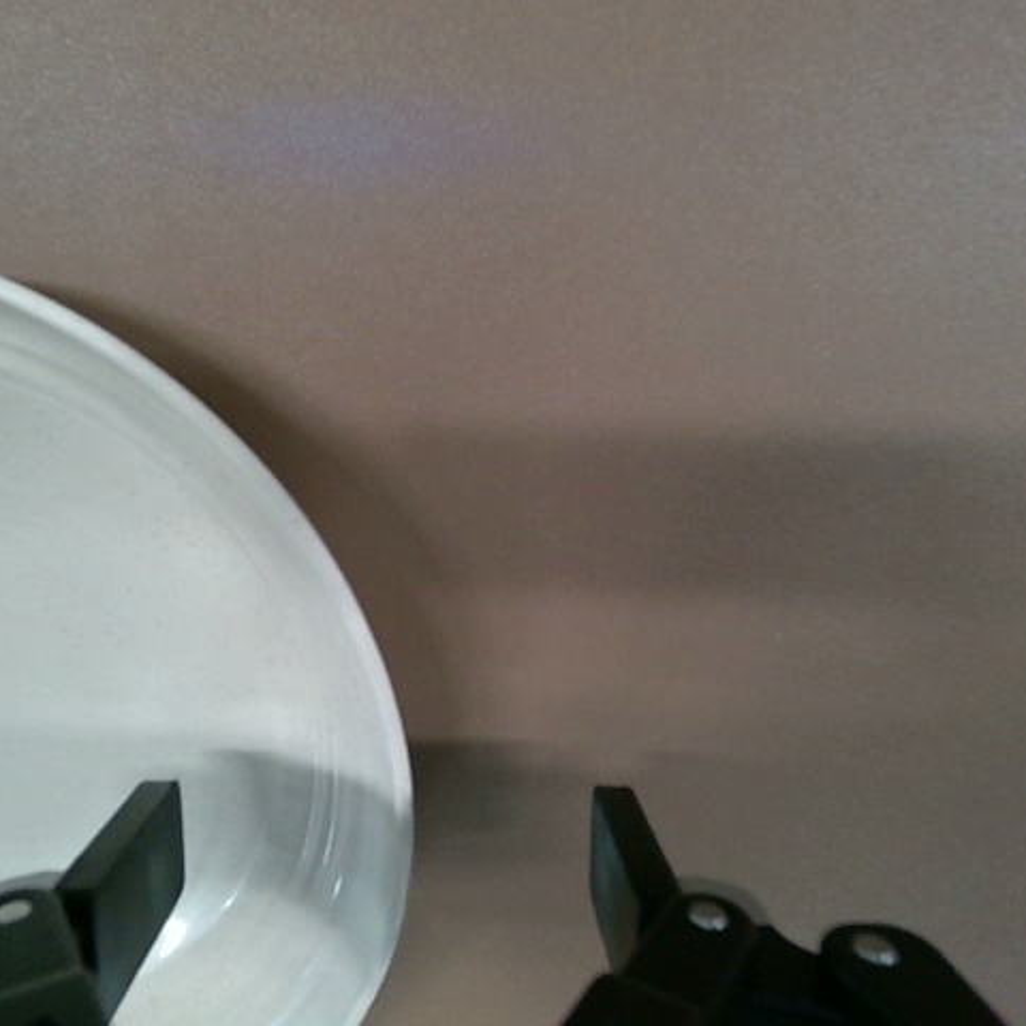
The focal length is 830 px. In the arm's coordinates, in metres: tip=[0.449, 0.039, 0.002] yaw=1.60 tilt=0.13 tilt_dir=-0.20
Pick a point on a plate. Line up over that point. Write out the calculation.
Plate: pixel (45, 597)
Spot straight below the gripper: (393, 817)
Gap right in the picture: about -0.067 m
Gap up in the picture: about 0.044 m
Picture right, in the arm's axes = (cos(yaw), sin(yaw)) = (cos(1.60), sin(1.60)) = (-0.029, 1.000)
Picture up, in the arm's axes = (-sin(yaw), cos(yaw)) = (-1.000, -0.029)
Move = gap right * picture right + gap up * picture up = -0.067 * (-0.029, 1.000) + 0.044 * (-1.000, -0.029) = (-0.042, -0.068) m
New position = tip + move = (0.449, 0.039) + (-0.042, -0.068) = (0.407, -0.029) m
Length of the move = sqrt((-0.042)^2 + (-0.068)^2) = 0.080 m
Lined up before the move (within 0.02 m)? 0.080 >= 0.02, so no
